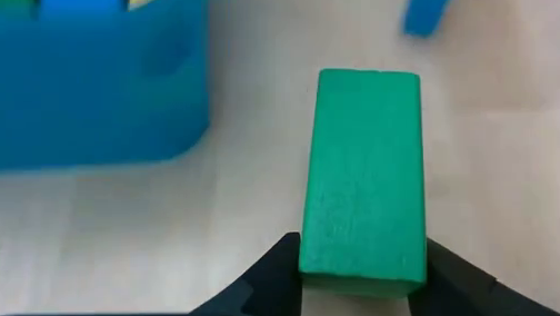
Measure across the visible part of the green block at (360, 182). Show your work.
True span ≈ 2.7 cm
Opposite edges: (309, 180), (422, 186)
Span in the image = √((422 − 309)² + (186 − 180)²) = 113 px
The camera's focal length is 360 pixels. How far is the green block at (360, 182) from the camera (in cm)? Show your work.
Depth = focal length × true span / span in the image = 360 × 2.7 / 113 = 8.6 cm
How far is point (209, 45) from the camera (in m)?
0.15
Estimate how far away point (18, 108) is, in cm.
9.0
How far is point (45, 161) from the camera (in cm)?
11.8
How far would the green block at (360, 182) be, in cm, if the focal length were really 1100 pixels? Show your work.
Depth = focal length × true span / span in the image = 1100 × 2.7 / 113 = 26.3 cm
